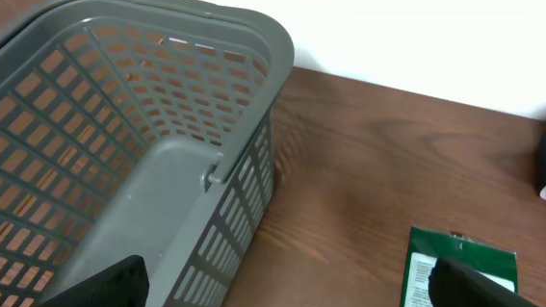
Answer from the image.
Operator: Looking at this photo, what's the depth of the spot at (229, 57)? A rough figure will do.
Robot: 359 millimetres
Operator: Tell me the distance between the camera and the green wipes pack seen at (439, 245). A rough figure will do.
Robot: 429 millimetres
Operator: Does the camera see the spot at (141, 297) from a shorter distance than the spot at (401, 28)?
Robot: Yes
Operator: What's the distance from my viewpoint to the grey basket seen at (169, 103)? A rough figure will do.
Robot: 476 millimetres
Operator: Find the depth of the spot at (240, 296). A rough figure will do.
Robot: 433 millimetres
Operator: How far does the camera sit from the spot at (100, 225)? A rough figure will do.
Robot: 475 millimetres
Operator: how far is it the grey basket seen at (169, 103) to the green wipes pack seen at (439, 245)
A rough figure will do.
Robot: 444 millimetres
